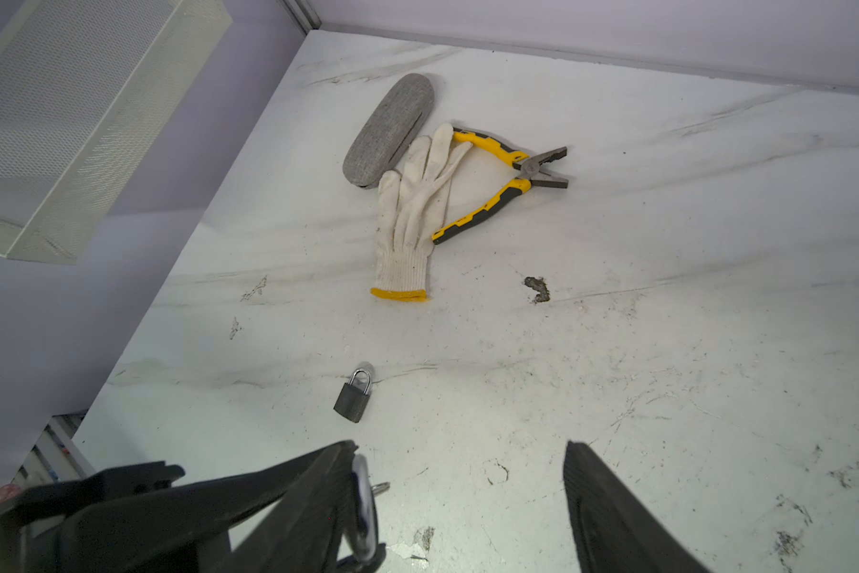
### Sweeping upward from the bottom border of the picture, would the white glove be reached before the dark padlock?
No.

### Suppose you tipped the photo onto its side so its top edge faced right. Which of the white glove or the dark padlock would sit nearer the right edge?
The white glove.

